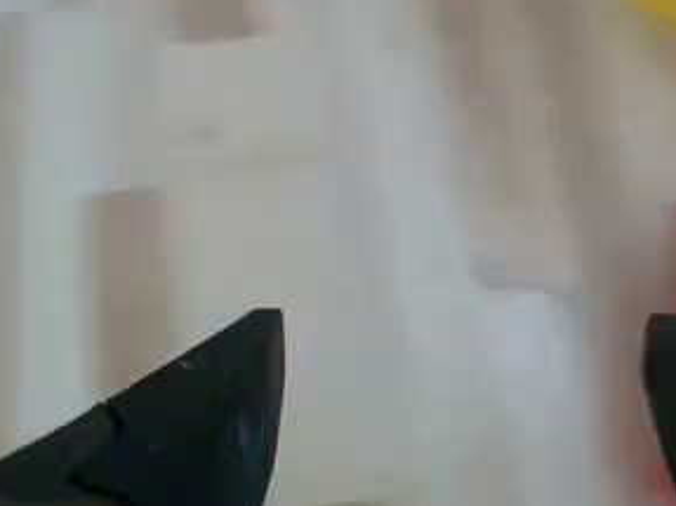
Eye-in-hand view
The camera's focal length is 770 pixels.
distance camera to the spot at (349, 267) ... 35.7 cm
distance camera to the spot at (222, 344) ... 9.4 cm
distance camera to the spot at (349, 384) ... 34.3 cm
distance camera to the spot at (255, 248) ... 35.9 cm
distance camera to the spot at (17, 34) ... 38.5 cm
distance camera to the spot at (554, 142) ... 37.6 cm
